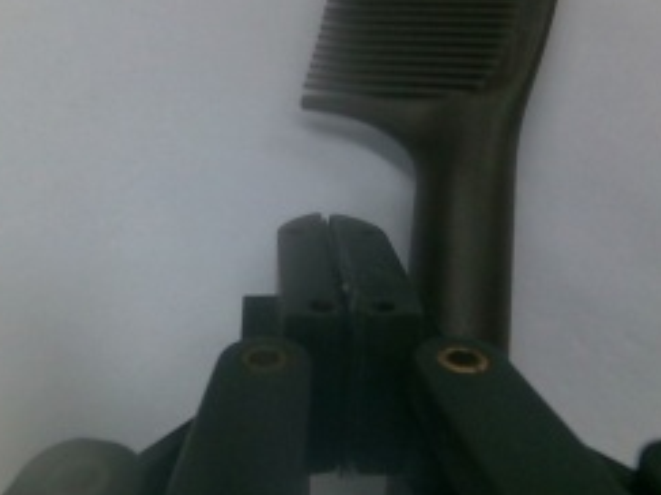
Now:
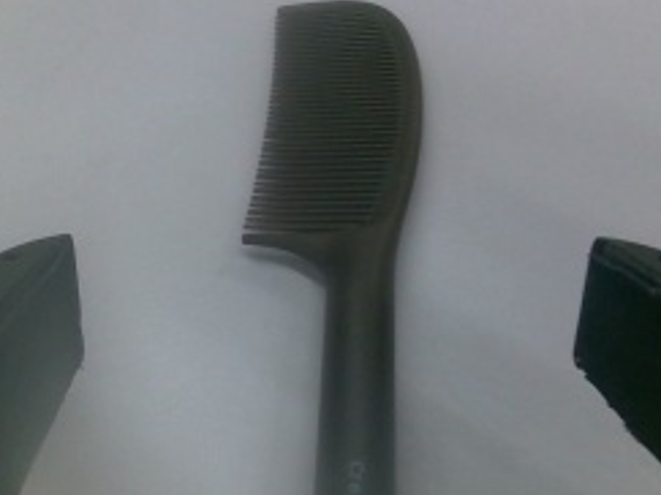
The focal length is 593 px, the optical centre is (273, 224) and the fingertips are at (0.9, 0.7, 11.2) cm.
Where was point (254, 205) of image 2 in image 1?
[319, 57]
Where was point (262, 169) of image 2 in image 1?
[332, 9]
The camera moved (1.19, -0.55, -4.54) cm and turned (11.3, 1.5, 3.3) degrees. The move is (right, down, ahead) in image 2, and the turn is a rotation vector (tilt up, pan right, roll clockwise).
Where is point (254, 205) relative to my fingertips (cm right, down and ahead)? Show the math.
Same point in image 1: (319, 57)
Lens distortion: small
With the camera's turn undone = (319, 57) rotated by (-11.3, -1.5, -3.3) degrees = (296, 176)
Parallax in x = 296 - 254 = 42 px
Pixels from centre = 296 - 273 = 23 px
Depth = (focal length * move right - pixels from centre * move ahead) / parallax = (593 * 1.19 - 23 * (-4.54)) / 42 = (705.67 - (-104.42)) / 42 = 810.09 / 42 = 19.3 cm
Right of the camera = (x - centre x) * depth / focal length = (254 - 273) * 19.3 / 593 = -0.6 cm
Down from the camera = (y - centre y) * depth / focal length = (205 - 224) * 19.3 / 593 = -0.6 cm
Offset = (right, down, depth) - fingertips = (-0.6, -0.6, 19.3) - (0.9, 0.7, 11.2) = (-1.5, -1.3, 8.1) cm
Would closing now pinch that exact spot? no
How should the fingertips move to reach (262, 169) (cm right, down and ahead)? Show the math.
Same point in image 1: (332, 9)
Lens distortion: small
With the camera's turn undone = (332, 9) rotated by (-11.3, -1.5, -3.3) degrees = (305, 132)
Parallax in x = 305 - 262 = 43 px
Pixels from centre = 305 - 273 = 32 px
Depth = (focal length * move right - pixels from centre * move ahead) / parallax = (593 * 1.19 - 32 * (-4.54)) / 43 = (705.67 - (-145.28)) / 43 = 850.95 / 43 = 19.8 cm
Right of the camera = (x - centre x) * depth / focal length = (262 - 273) * 19.8 / 593 = -0.4 cm
Down from the camera = (y - centre y) * depth / focal length = (169 - 224) * 19.8 / 593 = -1.8 cm
Offset = (right, down, depth) - fingertips = (-0.4, -1.8, 19.8) - (0.9, 0.7, 11.2) = (-1.3, -2.5, 8.6) cm
Would closing now pinch that exact spot? no
